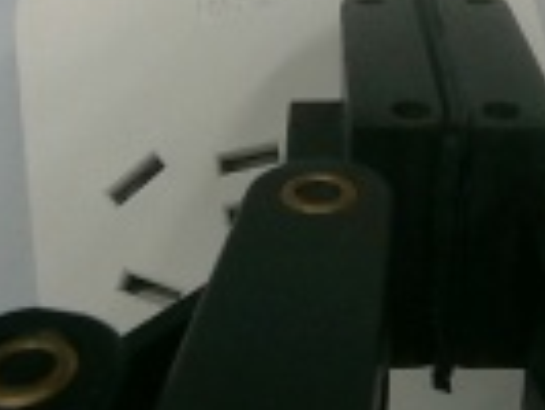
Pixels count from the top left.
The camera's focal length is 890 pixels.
**From this vantage point, how far off is point x=448, y=166? I need it in inches.**
3.3 inches.

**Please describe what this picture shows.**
The picture shows a blurry close-up of dark mechanical parts, some with brass-coloured rings around their holes, above a pale surface on which several small dark rectangular shapes are visible.

**Compare the depth of the spot located at x=190, y=75 and point x=436, y=59; which is closer to the camera?**
Point x=436, y=59.

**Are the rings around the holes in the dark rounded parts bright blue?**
No, the rings around those holes are brass-coloured.

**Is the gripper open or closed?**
It cannot be determined with confidence from this view whether the gripper is open or closed.

**In this picture, how far from the camera is point x=436, y=125? I need it in inches.**
3.2 inches.

**what is distance of point x=157, y=116 to the camera
I need it in inches.**
4.8 inches.

